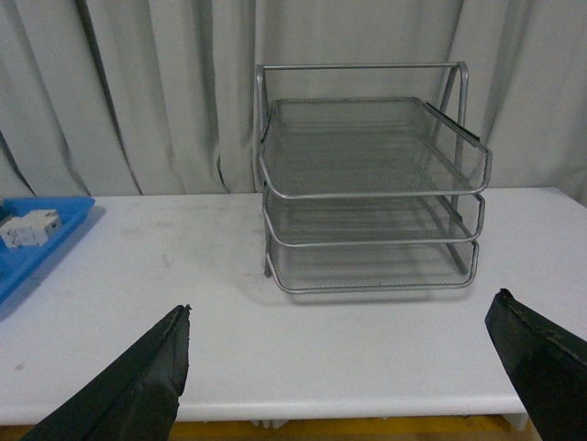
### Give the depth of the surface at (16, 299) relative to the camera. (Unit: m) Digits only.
0.507

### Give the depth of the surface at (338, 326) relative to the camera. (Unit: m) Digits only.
0.454

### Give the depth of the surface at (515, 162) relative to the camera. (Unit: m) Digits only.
0.703

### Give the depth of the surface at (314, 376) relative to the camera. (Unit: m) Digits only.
0.392

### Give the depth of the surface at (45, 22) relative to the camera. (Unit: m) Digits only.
0.555

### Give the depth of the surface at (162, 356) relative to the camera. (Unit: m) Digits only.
0.081

